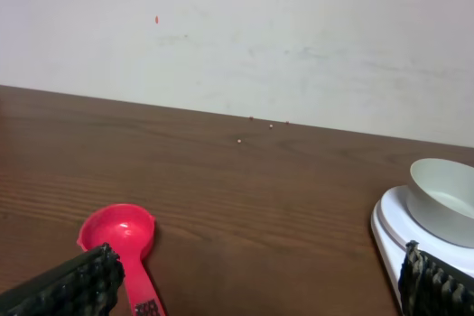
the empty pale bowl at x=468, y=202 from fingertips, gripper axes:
right: 0.254 m, down: 0.131 m and forward: 0.232 m
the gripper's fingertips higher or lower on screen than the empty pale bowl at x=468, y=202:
lower
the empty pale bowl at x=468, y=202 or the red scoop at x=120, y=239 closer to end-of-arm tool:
the red scoop
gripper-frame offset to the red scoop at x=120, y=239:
left: 0.142 m, down: 0.125 m and forward: 0.157 m
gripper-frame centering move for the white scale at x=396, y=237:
right: 0.141 m and down: 0.134 m
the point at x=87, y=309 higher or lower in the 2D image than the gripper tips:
lower
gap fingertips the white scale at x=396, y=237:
0.260 m
